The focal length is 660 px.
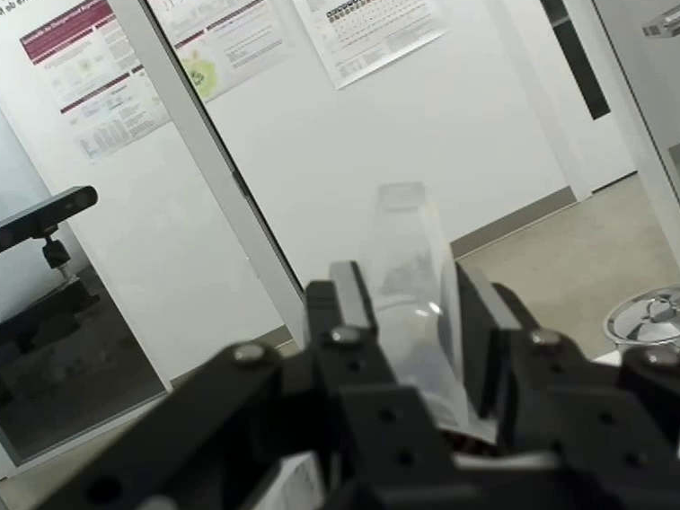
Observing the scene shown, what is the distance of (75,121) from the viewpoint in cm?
343.2

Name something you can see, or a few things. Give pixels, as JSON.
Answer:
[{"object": "clear wall", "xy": [407, 329]}]

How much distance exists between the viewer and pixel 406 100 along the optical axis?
11.343 ft

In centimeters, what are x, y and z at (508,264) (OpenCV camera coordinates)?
(81.1, 4.4, 328.5)

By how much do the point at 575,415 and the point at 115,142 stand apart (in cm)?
363.6

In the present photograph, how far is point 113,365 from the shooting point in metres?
3.88

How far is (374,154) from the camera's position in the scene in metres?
3.53

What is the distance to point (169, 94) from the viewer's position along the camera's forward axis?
2.01m

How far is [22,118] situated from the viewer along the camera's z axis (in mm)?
3430

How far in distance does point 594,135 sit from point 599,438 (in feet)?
12.08

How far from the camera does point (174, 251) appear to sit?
11.918 ft

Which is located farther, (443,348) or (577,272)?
(577,272)

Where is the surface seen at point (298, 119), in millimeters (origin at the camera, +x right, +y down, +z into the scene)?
(-222, -720, 3479)

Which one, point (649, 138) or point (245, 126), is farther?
point (245, 126)

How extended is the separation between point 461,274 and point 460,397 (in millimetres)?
32

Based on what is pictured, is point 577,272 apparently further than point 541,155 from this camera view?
No

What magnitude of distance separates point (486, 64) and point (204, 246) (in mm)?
1770

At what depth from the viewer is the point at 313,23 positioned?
3.35 metres
